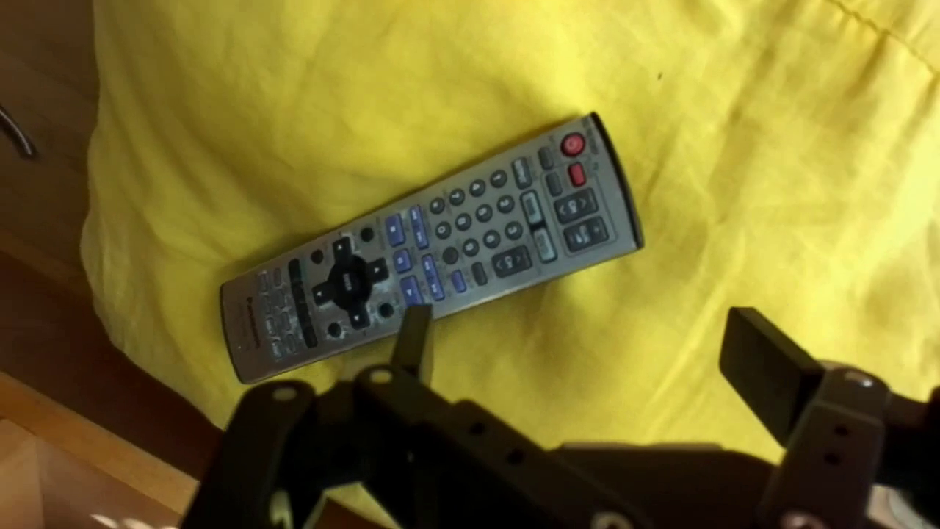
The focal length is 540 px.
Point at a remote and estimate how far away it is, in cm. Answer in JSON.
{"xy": [523, 219], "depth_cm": 19.4}
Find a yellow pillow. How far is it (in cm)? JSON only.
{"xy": [291, 109], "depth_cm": 19.3}
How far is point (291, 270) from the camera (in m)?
0.237
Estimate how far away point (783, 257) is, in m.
0.202
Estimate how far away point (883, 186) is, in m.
0.210
